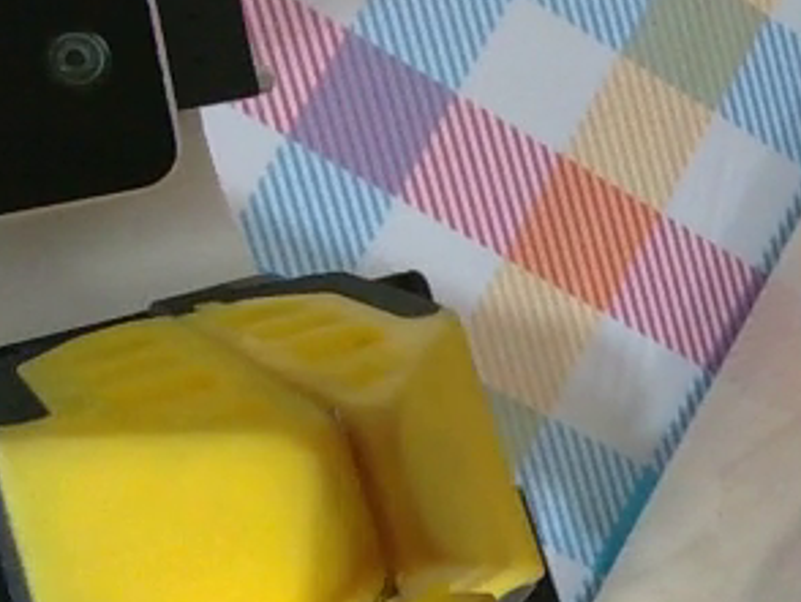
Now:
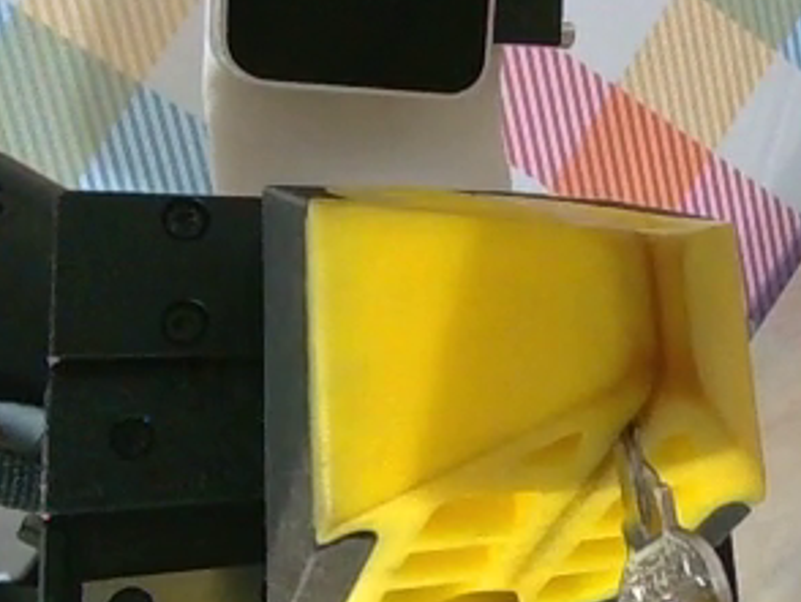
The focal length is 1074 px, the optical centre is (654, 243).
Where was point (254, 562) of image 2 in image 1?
moved
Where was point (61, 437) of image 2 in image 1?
moved
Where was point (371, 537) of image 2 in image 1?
moved
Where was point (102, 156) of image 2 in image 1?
hidden
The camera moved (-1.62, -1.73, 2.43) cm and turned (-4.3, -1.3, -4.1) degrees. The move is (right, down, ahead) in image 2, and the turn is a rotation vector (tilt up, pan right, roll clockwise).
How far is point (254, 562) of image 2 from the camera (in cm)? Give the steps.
Match in image 1: it moved, so can't triangulate
Depth by eye ≈ 15.4 cm
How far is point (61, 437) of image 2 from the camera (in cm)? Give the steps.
Match in image 1: it moved, so can't triangulate
Depth by eye ≈ 14.4 cm
